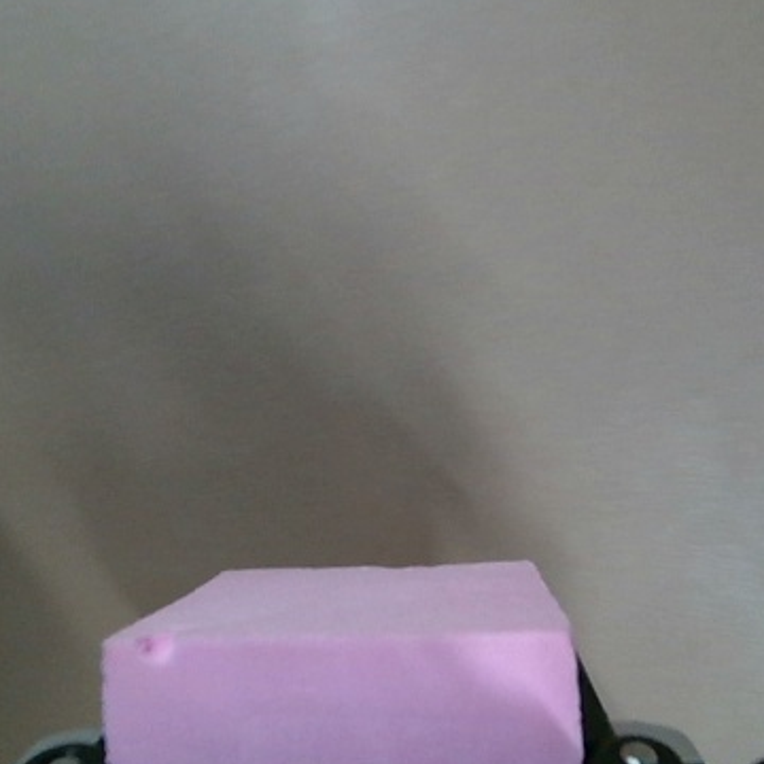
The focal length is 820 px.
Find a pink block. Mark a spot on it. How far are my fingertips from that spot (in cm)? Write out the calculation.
Where the fingertips would meet: pixel (375, 669), depth ~ 16.4 cm
Pink block: pixel (313, 722), depth ~ 10.5 cm
Ahead = object depth - fingertip depth = 10.5 - 16.4 = -5.9 cm
Right of the fingertips ~ -0.4 cm
Down from the fingertips ~ -1.5 cm
Total distance = sqrt(ahead**2 + right**2 + down**2) = sqrt((-5.9)**2 + (-0.4)**2 + (-1.5)**2) = 6.1 cm
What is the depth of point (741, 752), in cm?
20.3
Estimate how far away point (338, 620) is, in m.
0.115
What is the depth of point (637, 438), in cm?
20.7
